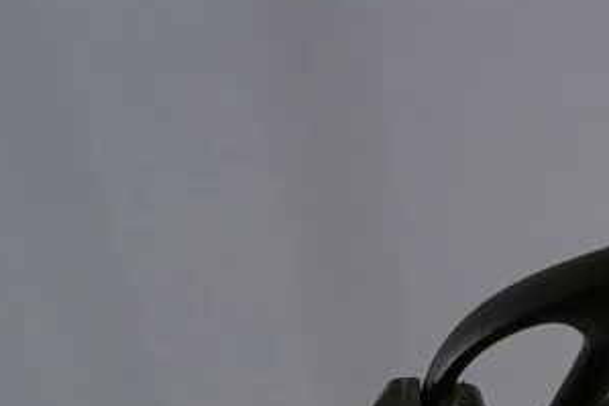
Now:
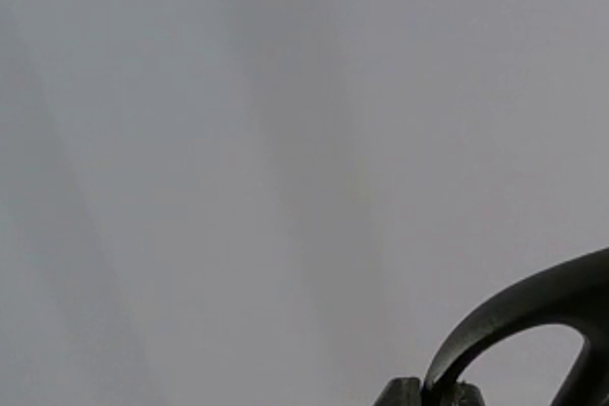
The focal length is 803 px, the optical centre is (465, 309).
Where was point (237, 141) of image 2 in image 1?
[268, 176]
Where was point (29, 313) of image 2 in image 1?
[41, 341]
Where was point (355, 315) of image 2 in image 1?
[368, 345]
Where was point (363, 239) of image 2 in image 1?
[381, 272]
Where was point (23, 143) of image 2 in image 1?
[55, 172]
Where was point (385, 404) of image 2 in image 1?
on the gripper
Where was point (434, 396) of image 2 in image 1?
on the gripper
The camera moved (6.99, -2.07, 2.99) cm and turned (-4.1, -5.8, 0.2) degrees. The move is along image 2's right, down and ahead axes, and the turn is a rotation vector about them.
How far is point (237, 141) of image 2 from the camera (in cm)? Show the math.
In image 1: (268, 176)
Lens distortion: small
Corrected for the turn = (268, 176) rotated by (4.1, 5.8, -0.2) degrees = (350, 120)
Shift in x = 350 − 237 = 113 px
Pixels from centre = 350 − 465 = -115 px
Depth = (focal length × move right − pixels from centre × move ahead) / shift = (803 × 6.99 − (-115) × 2.99) / 113 = (5612.97 − (-343.85)) / 113 = 5956.82 / 113 = 52.7 cm
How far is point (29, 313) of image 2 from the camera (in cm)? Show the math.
In image 1: (41, 341)
Lens distortion: small
Corrected for the turn = (41, 341) rotated by (4.1, 5.8, -0.2) degrees = (140, 285)
Shift in x = 140 − 29 = 111 px
Pixels from centre = 140 − 465 = -325 px
Depth = (focal length × move right − pixels from centre × move ahead) / shift = (803 × 6.99 − (-325) × 2.99) / 111 = (5612.97 − (-971.75)) / 111 = 6584.72 / 111 = 59.3 cm
